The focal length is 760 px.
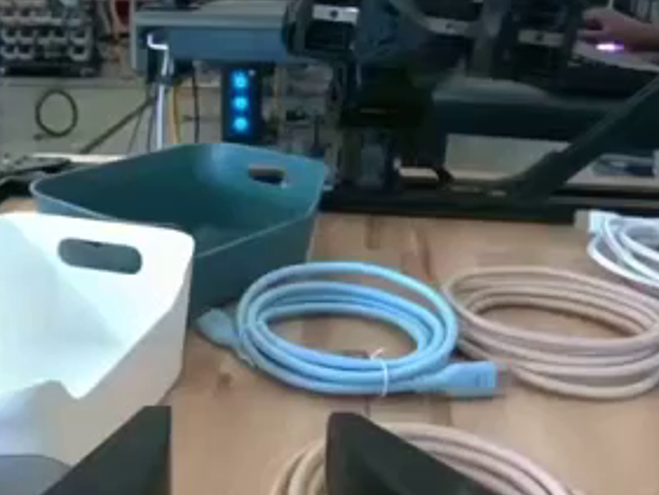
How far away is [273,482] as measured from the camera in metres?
0.288

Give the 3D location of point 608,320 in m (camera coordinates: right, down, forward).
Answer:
(0.161, 0.044, 0.486)

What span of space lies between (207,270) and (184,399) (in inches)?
4.62

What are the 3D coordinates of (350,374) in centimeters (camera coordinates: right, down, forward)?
(0.8, 5.8, 35.0)

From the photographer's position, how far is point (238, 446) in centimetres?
30.2

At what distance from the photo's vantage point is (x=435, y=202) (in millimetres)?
663

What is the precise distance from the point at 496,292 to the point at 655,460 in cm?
16.6

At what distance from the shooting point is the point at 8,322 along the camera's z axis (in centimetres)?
37.9

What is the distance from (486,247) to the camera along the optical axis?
1.928ft

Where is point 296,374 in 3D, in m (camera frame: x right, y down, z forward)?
(-0.016, 0.059, 0.352)

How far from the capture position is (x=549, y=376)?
40.0cm

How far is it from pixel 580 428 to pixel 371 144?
15.14 inches

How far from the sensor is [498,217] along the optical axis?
65.9cm

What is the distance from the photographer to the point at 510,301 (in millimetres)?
494

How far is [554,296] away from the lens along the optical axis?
1.640ft

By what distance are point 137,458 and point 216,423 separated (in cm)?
23.8
